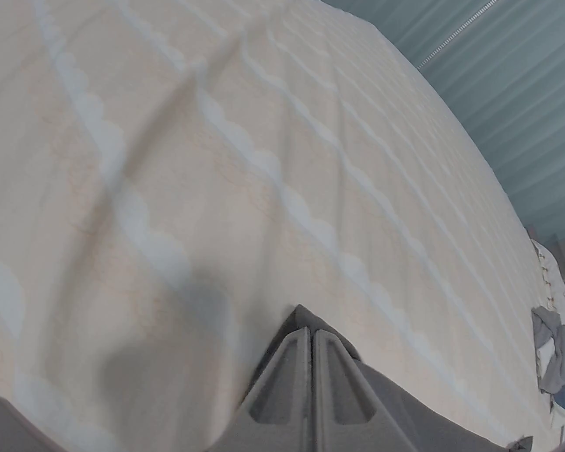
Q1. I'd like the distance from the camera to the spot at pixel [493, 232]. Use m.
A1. 0.357 m

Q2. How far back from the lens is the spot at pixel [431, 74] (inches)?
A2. 38.5 in

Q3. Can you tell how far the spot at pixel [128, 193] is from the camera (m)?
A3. 0.094 m

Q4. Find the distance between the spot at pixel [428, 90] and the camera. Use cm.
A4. 63.3 cm

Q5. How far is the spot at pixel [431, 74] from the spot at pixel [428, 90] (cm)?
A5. 61.5 cm

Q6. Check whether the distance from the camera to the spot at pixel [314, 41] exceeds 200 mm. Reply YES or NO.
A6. YES

